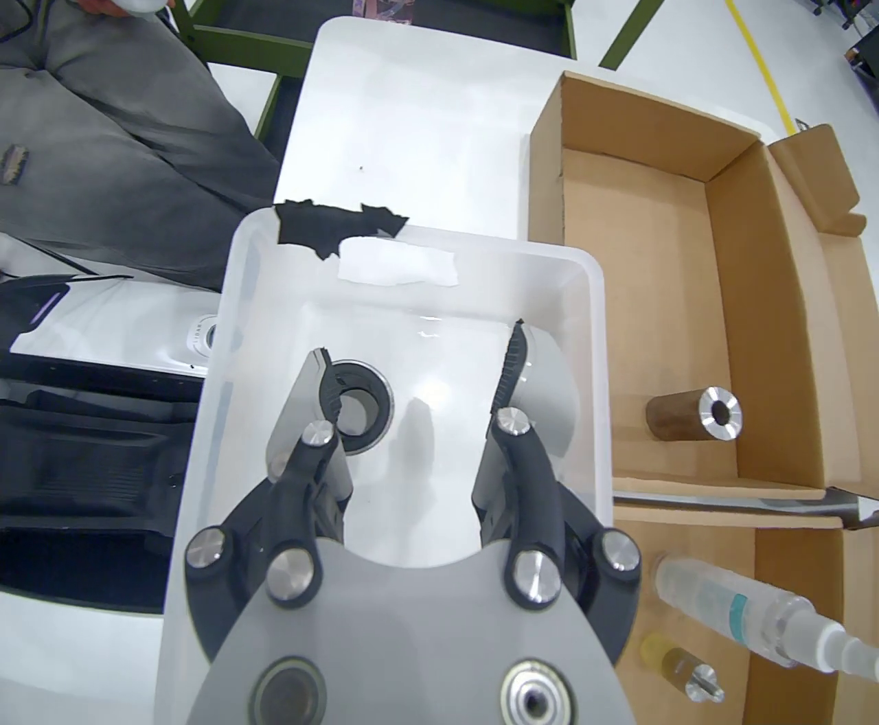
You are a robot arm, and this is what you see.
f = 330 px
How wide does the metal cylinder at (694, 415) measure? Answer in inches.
~1.5 in
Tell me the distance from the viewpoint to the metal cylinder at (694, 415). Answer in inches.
~8.8 in
